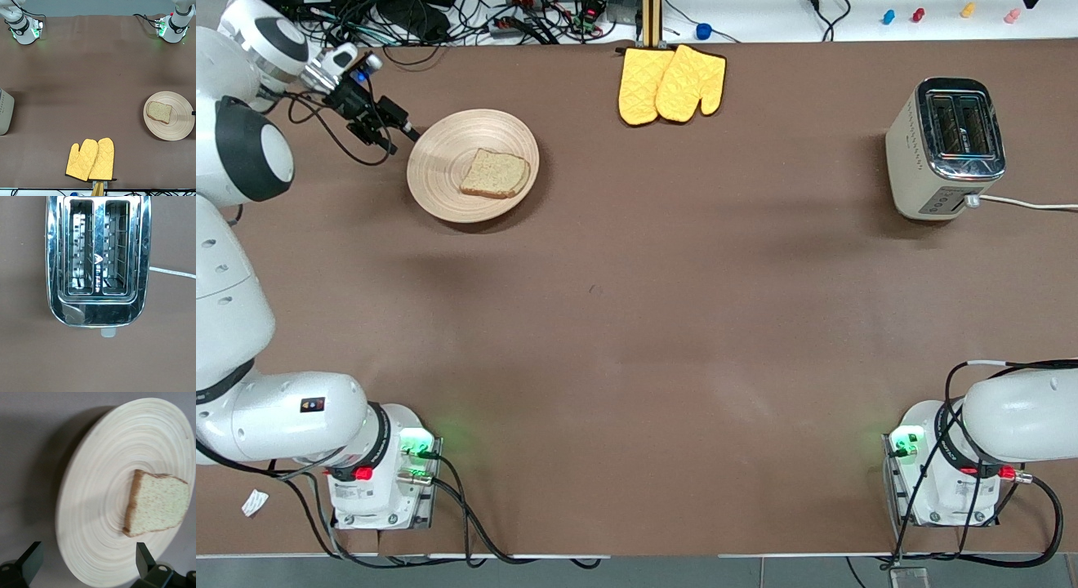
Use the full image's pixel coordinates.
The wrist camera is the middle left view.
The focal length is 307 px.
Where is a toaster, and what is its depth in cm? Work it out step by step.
Position in the image: (97, 241)
Edges: (46, 242), (150, 244)
Apparent size = sqrt((150 - 46)**2 + (244 - 242)**2) = 104 px
True size ~ 15.4 cm
Depth = focal length * true size / apparent size = 307 * 15.4 / 104 = 45.5 cm
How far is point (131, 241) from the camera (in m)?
0.451
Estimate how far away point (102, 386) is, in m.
0.690
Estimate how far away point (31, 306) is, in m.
0.654
